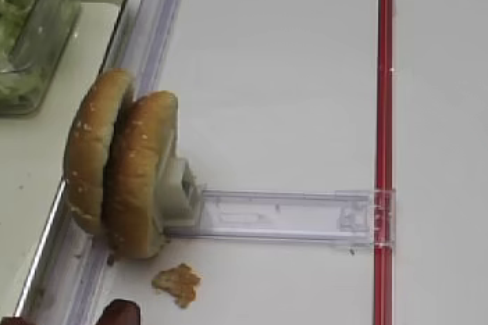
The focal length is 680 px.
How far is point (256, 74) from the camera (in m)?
0.471
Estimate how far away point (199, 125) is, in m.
0.445
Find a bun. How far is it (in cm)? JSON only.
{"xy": [95, 124], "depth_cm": 32.1}
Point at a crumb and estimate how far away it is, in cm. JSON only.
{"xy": [178, 282], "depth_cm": 37.7}
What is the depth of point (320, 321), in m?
0.363
